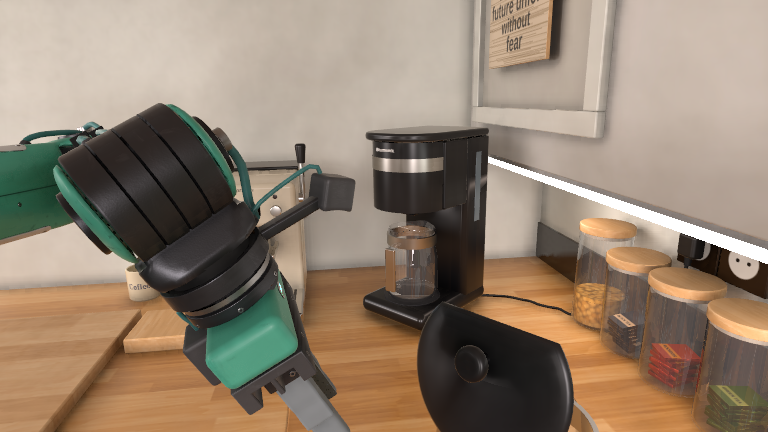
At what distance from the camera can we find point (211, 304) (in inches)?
10.69

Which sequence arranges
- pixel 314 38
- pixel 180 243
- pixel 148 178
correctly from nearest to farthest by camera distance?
1. pixel 148 178
2. pixel 180 243
3. pixel 314 38

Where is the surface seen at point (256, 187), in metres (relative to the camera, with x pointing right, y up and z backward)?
(-0.249, 0.056, -0.904)

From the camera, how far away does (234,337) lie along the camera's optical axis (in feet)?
0.850

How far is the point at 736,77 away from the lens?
453 millimetres

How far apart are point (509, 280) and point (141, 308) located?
89.6cm

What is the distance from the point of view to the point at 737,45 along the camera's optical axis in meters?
0.450

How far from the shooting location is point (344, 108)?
3.954 ft

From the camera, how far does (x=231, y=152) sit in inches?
11.38

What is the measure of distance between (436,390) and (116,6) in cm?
116.4

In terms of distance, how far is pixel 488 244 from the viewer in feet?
4.438

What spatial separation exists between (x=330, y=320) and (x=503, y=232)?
0.608 m

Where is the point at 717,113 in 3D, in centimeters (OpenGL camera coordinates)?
(34.3, 10.5, -47.7)

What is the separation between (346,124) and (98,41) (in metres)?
0.612

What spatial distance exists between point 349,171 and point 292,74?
285 millimetres

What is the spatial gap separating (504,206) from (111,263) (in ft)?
3.542

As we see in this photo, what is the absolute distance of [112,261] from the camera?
1.218 m

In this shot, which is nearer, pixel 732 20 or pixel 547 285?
pixel 732 20

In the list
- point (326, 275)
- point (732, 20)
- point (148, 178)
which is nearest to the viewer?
point (148, 178)

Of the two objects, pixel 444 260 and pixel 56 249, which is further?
pixel 56 249

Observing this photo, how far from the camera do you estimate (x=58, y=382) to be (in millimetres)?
751

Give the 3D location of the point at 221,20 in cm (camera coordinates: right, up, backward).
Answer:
(-39.2, 47.1, -111.7)

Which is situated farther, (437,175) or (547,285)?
(547,285)
